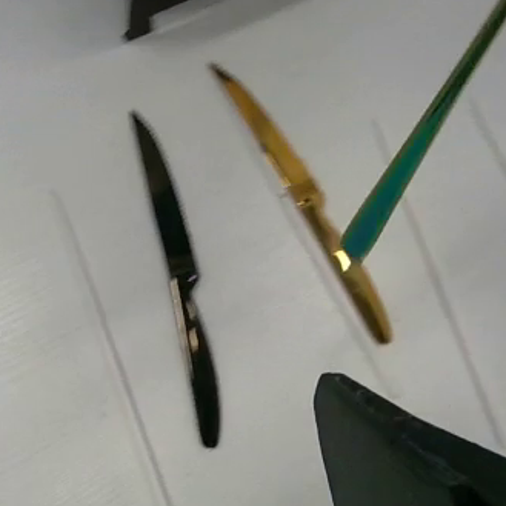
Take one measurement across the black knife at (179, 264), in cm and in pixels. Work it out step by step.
Physical size ≈ 20.0 cm
Edge pixels: (150, 129), (218, 440)
Size in the image = √((218 - 150)² + (440 - 129)²) = 318 px
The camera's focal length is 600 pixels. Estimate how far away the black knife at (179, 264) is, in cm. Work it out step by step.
Depth = focal length × physical size / size in the image = 600 × 20.0 / 318 = 37.7 cm
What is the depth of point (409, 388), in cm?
38.1
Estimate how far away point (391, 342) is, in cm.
38.5
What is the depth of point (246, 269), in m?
0.380
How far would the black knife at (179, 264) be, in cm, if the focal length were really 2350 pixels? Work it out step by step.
Depth = focal length × physical size / size in the image = 2350 × 20.0 / 318 = 147.8 cm
